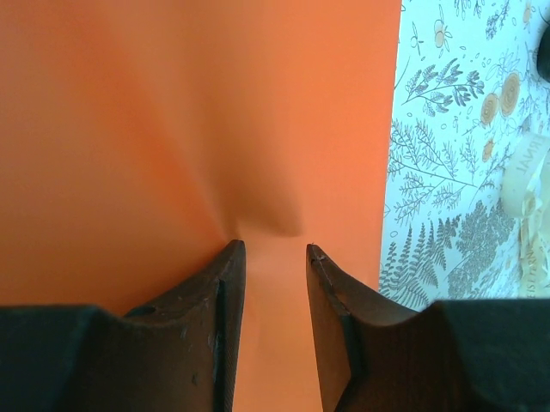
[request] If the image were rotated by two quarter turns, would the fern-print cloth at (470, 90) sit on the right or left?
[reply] left
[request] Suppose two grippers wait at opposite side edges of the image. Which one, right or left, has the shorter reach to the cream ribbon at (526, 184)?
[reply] right
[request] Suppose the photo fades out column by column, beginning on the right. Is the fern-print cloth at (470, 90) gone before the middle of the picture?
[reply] yes
